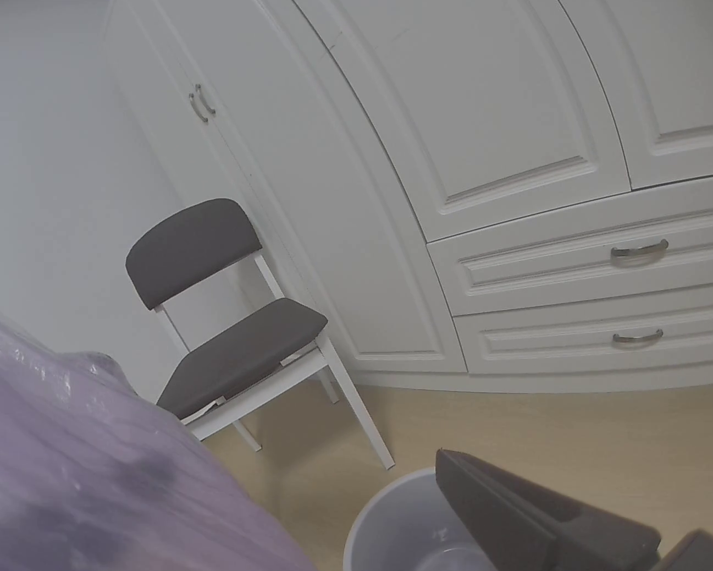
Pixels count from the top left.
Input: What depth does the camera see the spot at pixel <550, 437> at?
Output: 52.7 cm
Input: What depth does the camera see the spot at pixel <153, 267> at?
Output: 66.3 cm
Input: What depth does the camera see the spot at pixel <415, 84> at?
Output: 46.3 cm
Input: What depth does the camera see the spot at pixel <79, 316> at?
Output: 73.0 cm
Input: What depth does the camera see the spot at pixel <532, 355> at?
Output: 60.5 cm
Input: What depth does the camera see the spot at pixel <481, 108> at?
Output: 43.7 cm
